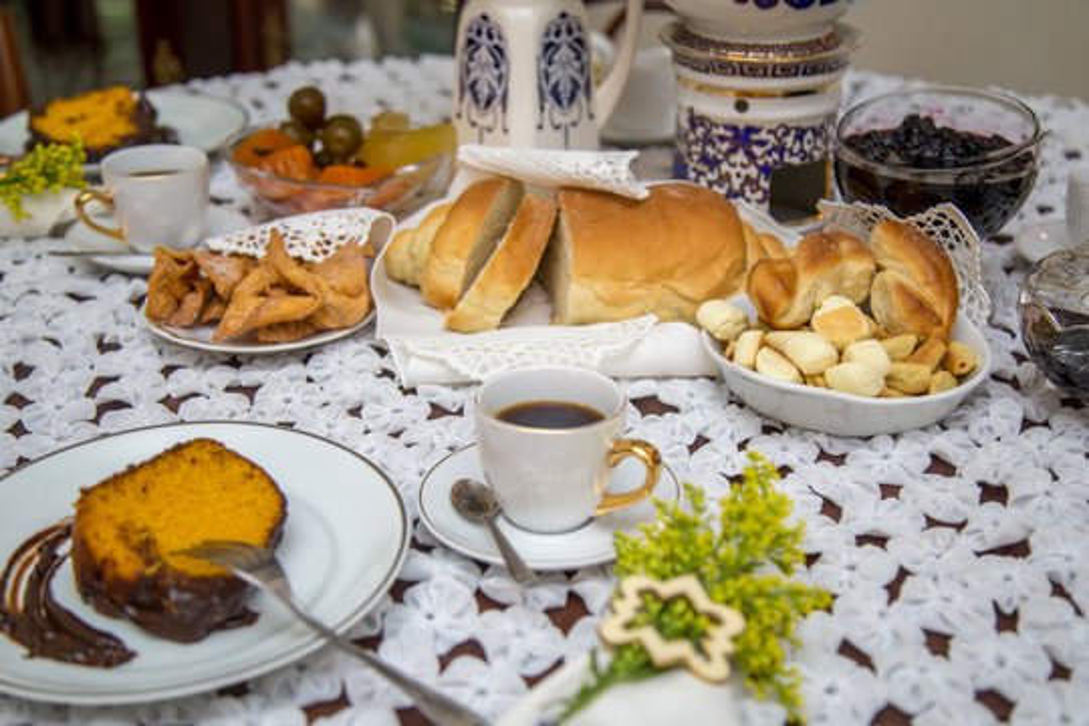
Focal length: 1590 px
Which one's longer overall, the glass bowl at pixel column 341, row 194 or the white saucer at pixel column 523, row 541?
glass bowl
What is the maximum extent of the plate of fried pastry at pixel column 269, row 285? Answer in millimeters. Leave out the unit.
178
Would the white bowl of cheese bread at pixel column 850, row 335 go between two walls 80 millimeters apart? Answer yes or no.
no
please estimate depth for the glass bowl at pixel column 341, row 194
Answer in millimeters. Leave out the unit.
1206
